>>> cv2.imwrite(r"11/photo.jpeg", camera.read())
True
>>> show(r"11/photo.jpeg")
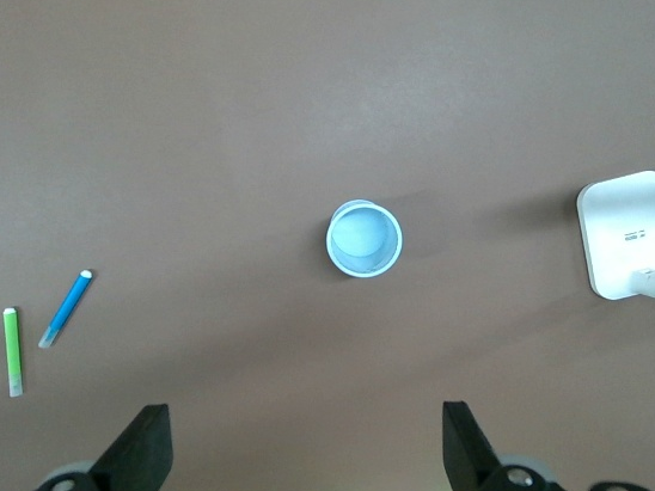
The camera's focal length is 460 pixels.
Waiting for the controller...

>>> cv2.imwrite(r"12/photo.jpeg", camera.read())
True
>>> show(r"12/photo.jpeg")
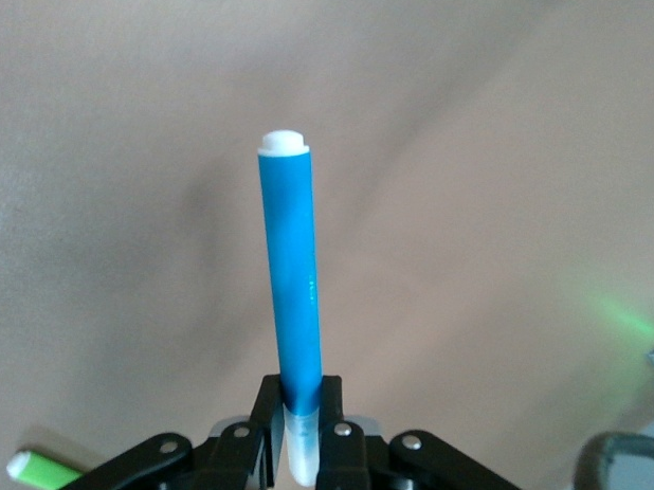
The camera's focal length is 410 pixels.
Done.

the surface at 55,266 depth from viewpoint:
22.0 cm
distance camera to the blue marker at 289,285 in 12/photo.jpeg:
12.9 cm
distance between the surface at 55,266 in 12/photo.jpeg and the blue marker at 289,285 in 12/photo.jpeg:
16.3 cm
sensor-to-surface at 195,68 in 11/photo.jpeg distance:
62.2 cm
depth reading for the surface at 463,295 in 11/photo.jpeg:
66.2 cm
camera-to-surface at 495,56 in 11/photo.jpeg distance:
61.1 cm
